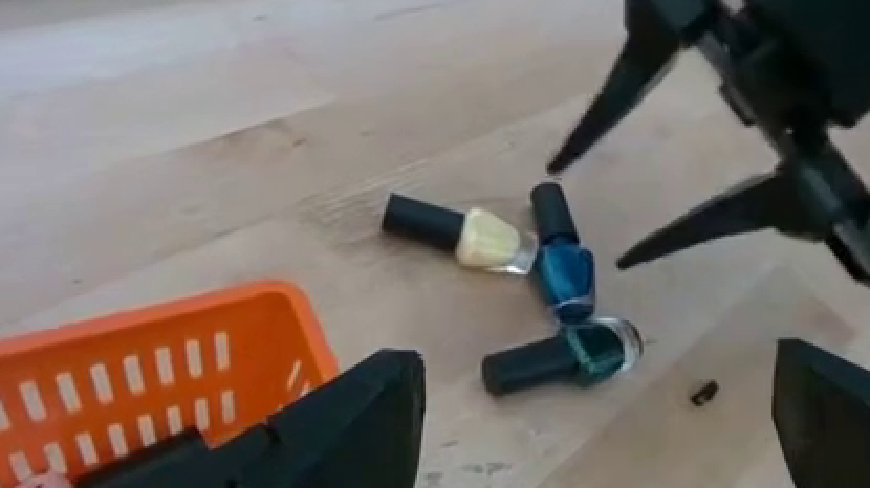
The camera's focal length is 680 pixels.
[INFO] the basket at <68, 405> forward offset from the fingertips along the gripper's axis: 4 centimeters
